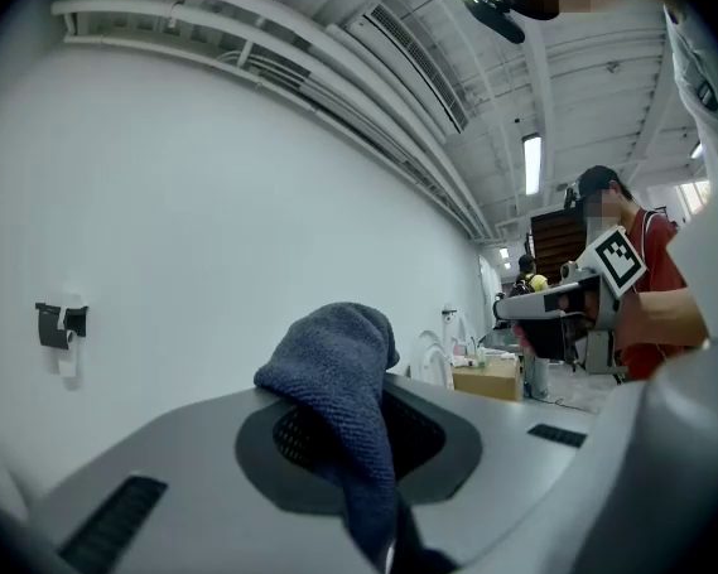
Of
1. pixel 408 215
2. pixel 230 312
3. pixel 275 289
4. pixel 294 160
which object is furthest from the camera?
pixel 408 215

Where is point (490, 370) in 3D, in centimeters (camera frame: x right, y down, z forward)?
(93.5, 59.7, 115.8)

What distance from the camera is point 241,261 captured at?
28.98 inches

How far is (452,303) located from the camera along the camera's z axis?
245.8 cm

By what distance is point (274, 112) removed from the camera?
89.0cm

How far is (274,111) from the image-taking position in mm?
888

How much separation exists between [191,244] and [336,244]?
2.492ft

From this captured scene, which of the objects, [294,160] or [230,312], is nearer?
[230,312]

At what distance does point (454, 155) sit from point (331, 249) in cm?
211.5

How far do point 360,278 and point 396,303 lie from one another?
438mm

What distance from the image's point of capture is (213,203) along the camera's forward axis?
2.164 ft

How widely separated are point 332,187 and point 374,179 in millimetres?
552

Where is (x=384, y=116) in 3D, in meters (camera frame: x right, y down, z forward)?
(0.198, -1.268, 1.127)

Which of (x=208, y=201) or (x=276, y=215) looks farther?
(x=276, y=215)

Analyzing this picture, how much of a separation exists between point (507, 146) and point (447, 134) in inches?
28.86

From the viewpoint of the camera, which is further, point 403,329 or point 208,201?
point 403,329

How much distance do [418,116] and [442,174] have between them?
824 mm

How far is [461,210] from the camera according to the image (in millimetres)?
2559

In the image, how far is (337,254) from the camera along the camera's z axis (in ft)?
3.720

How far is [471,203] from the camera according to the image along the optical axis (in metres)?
2.353

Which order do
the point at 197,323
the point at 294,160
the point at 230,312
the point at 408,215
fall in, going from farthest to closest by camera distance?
the point at 408,215 → the point at 294,160 → the point at 230,312 → the point at 197,323

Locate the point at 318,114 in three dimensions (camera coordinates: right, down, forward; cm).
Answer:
(-27.5, -121.2, 103.6)

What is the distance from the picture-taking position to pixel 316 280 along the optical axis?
1002 millimetres
